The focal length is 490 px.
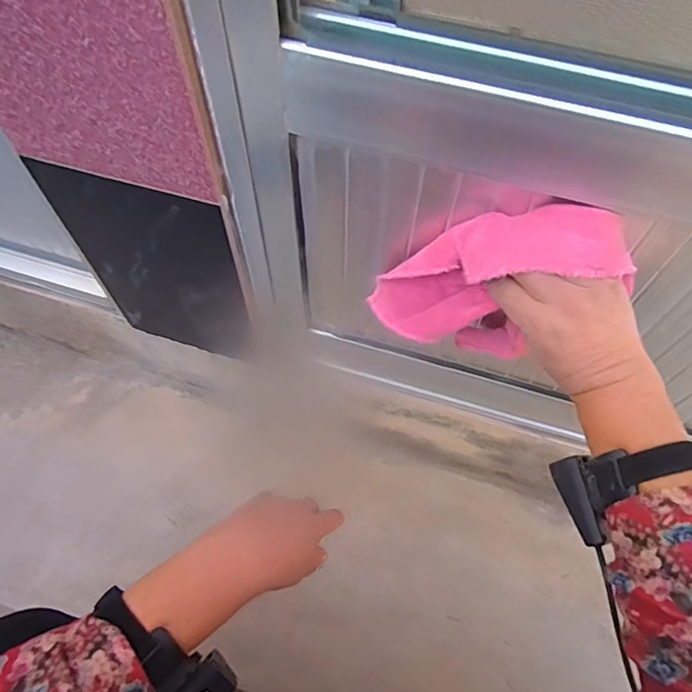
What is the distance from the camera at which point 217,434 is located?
2.632 feet

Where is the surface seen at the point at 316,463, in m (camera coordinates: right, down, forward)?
(-0.045, 0.184, 0.761)

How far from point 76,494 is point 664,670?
764 mm

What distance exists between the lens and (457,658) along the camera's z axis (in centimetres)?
64.7

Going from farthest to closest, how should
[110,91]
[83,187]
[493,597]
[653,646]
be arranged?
[493,597] > [83,187] > [110,91] > [653,646]

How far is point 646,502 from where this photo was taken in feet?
1.015

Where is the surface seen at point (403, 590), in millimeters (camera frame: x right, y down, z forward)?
(84, 356, 697)

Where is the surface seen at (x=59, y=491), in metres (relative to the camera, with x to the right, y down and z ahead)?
(-0.433, 0.222, 0.752)

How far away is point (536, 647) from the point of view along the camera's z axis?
64.3cm

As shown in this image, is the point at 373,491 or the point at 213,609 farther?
the point at 373,491

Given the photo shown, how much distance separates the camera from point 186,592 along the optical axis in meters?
0.339

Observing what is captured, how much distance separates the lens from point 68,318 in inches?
31.05

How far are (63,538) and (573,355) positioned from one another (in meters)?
0.737

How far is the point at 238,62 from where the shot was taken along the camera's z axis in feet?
1.137

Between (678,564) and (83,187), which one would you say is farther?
(83,187)

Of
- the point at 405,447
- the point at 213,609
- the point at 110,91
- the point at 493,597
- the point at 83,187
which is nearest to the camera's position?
the point at 213,609

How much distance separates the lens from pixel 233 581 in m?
0.354

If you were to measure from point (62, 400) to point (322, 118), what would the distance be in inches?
27.37

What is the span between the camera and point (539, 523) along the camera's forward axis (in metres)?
0.726

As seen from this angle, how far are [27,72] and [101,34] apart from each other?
0.303 feet

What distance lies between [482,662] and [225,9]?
76.2cm

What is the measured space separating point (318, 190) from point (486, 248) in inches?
6.06

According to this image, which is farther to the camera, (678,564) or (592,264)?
(592,264)
